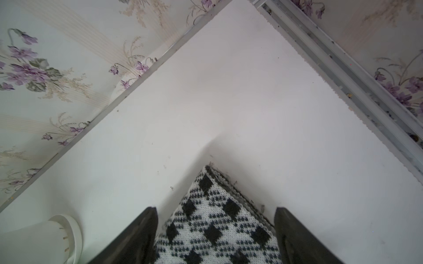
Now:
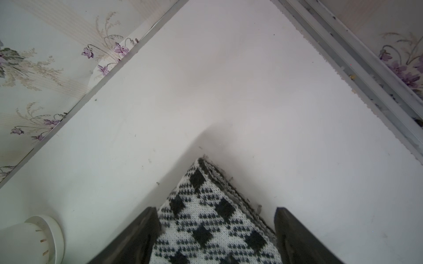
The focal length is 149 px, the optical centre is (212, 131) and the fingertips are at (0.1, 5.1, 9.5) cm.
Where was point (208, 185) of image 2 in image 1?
[215, 188]
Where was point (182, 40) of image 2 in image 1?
[197, 60]
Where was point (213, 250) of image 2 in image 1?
[223, 247]
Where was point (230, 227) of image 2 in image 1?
[237, 224]
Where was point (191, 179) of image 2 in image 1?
[200, 184]
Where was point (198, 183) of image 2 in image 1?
[206, 186]
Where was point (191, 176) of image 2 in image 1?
[200, 181]
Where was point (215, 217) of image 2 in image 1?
[223, 216]
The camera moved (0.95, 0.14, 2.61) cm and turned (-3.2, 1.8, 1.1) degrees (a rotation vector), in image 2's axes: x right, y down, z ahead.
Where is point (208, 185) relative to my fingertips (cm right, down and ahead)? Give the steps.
In image 1: (215, 188)
Lens distortion: small
Without the rotation = (215, 188) rotated by (3.2, -1.8, -1.1) degrees = (211, 179)
Parallax in y = 179 - 185 = -6 px, too small to triangulate
Depth ~ 17.0 cm
Right of the camera ~ -0.5 cm
Down from the camera ~ 5.8 cm
Offset = (right, down, depth) - fingertips = (-0.5, 5.8, 17.0) - (0.1, 5.1, 9.5) = (-0.6, 0.7, 7.5) cm
Between the fingers? no
